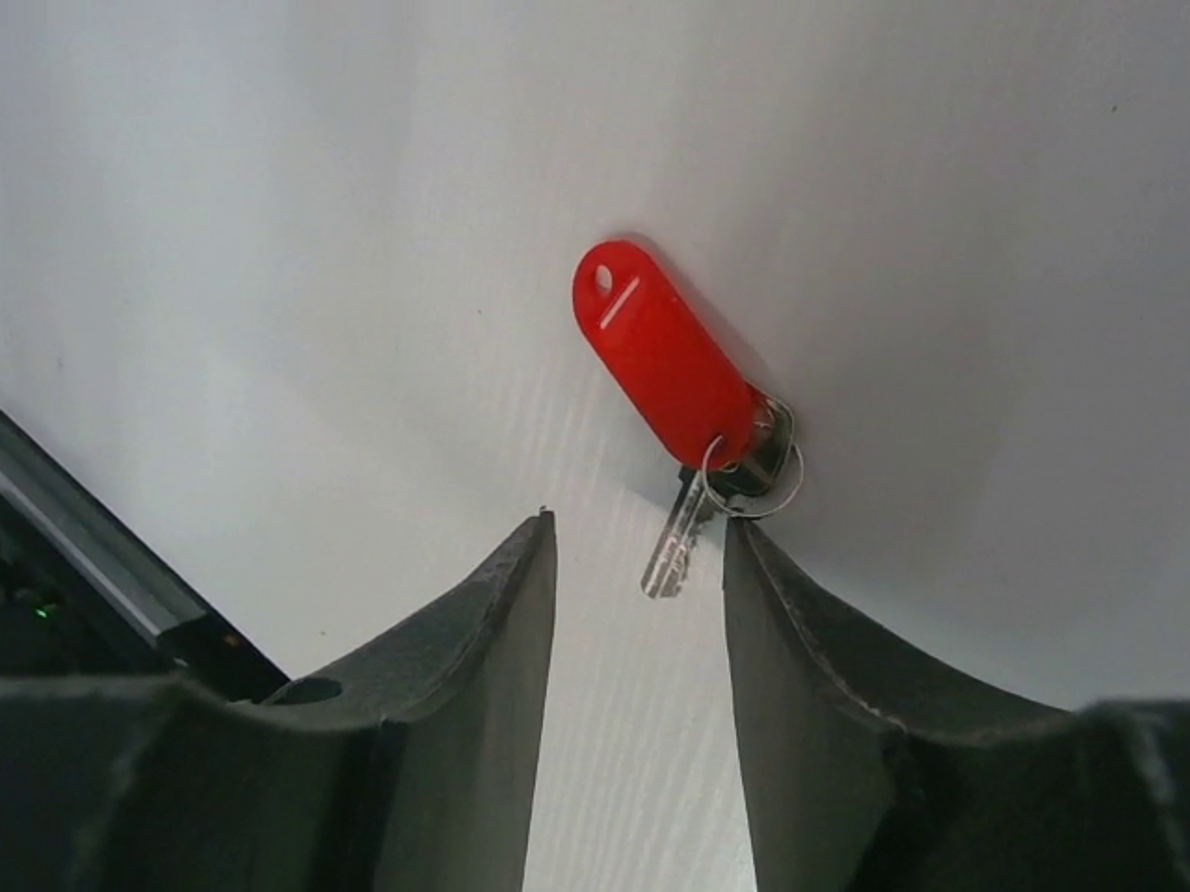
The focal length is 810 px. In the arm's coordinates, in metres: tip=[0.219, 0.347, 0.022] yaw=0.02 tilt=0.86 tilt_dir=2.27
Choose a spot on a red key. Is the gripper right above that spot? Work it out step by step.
Red key: at (677, 376)
Where the gripper would land: (678, 517)
Gap right in the image ≈ 0.004 m
Gap up in the image ≈ 0.030 m
Image right, in the arm's axes = (cos(yaw), sin(yaw)) = (cos(0.02), sin(0.02)) = (1.000, 0.020)
Image up, in the arm's axes = (-sin(yaw), cos(yaw)) = (-0.020, 1.000)
Move = gap right · image right + gap up · image up = 0.004 · (1.000, 0.020) + 0.030 · (-0.020, 1.000) = (0.003, 0.030) m
New position = tip + move = (0.219, 0.347) + (0.003, 0.030) = (0.222, 0.377) m
Length of the move = √(0.003² + 0.030²) = 0.030 m
Lined up (within 0.02 m)? 0.030 ≥ 0.02, so no
